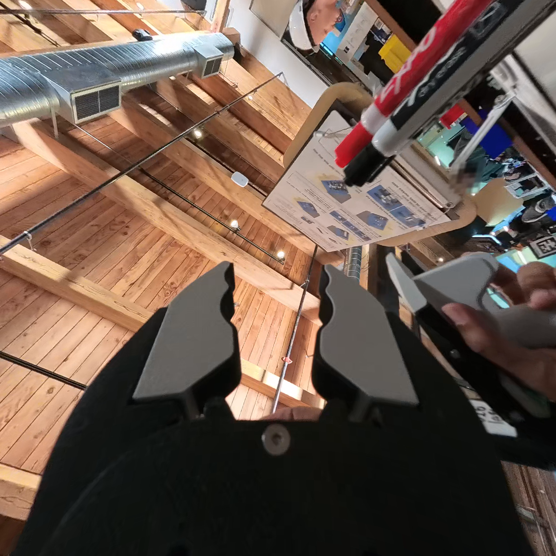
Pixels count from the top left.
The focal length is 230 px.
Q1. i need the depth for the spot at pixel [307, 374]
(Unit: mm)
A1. Approximately 3159mm

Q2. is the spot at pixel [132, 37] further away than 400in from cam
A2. No

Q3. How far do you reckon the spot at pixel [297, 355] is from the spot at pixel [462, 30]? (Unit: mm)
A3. Approximately 3323mm

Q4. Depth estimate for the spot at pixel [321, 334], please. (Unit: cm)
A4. Approximately 8.5cm

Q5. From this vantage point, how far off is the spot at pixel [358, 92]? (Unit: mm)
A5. Approximately 325mm

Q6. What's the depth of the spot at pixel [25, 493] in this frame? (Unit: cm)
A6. Approximately 135.3cm

